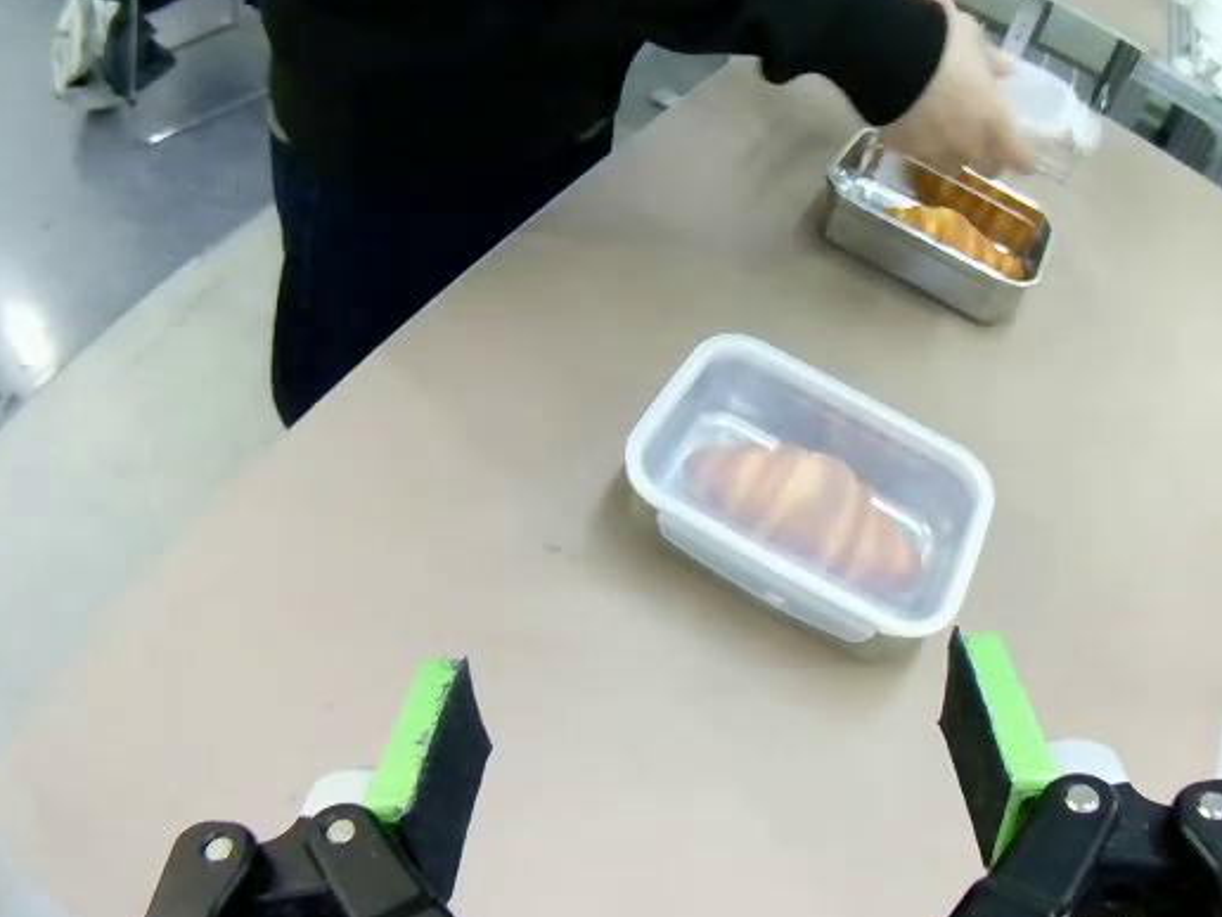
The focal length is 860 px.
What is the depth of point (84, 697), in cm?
34.3
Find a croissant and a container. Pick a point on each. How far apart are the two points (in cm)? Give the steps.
Croissant: at (792, 496), depth ≈ 46.0 cm
Container: at (737, 392), depth ≈ 50.3 cm
Gap across the image ≈ 6.3 cm
Depth gap = 50.3 - 46.0 = 4.3 cm
Total distance = √(gap across the image² + depth gap²) = √(6.3² + 4.3²) = 7.6 cm
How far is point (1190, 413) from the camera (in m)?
0.643
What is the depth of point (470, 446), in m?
0.486
